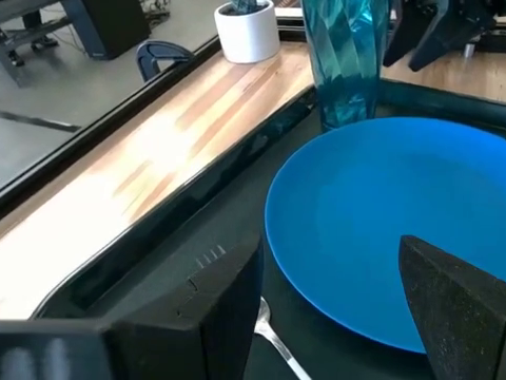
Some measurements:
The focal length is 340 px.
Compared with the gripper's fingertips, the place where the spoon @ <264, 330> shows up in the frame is lower.
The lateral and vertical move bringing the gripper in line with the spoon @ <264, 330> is 0.04 meters to the left and 0.11 meters down.
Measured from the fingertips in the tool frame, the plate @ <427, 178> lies 0.10 meters to the right, 0.04 meters down and 0.21 meters forward.
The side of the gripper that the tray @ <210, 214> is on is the left.
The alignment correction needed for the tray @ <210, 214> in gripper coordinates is 0.10 meters to the left and 0.07 meters down.
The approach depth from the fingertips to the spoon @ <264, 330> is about 0.09 meters.
